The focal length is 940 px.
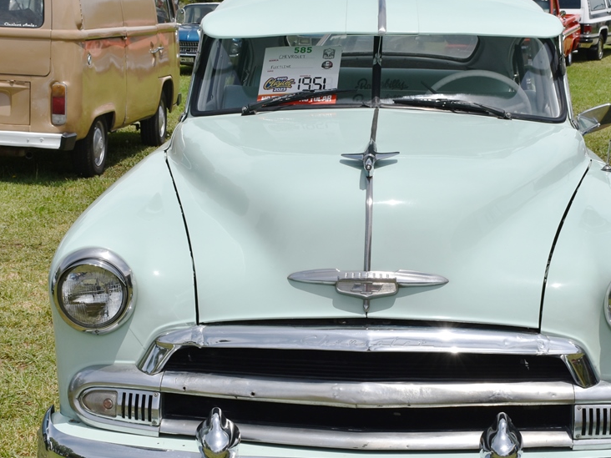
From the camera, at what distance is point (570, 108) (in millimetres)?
4127

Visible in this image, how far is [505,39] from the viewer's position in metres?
4.25

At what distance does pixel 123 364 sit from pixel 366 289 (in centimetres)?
76

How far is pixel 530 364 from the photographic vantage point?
2.75m

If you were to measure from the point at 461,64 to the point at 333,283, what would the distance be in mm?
1965

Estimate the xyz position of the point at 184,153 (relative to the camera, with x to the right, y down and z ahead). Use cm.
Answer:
(-48, -30, 376)

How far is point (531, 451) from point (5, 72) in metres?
7.32

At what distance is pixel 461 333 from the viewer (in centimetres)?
269

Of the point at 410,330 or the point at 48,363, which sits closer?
the point at 410,330

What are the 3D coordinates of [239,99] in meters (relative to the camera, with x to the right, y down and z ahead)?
(-0.29, -0.57, 4.14)

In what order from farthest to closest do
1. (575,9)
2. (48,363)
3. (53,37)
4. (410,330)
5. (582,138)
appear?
1. (575,9)
2. (53,37)
3. (48,363)
4. (582,138)
5. (410,330)

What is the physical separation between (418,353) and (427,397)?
129mm

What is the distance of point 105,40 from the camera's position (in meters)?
9.61

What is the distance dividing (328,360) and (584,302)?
0.77 meters

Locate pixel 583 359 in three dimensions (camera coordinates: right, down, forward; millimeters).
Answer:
(803, 376, 2716)

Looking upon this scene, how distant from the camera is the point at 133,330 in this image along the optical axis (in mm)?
2825

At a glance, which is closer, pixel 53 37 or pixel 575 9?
pixel 53 37

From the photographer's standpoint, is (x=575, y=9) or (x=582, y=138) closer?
(x=582, y=138)

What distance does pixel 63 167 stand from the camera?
10.2 meters

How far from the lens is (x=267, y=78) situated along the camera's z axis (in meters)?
4.11

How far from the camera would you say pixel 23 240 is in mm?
7250

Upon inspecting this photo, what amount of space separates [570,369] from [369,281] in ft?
2.07

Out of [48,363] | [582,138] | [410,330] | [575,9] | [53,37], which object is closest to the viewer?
[410,330]
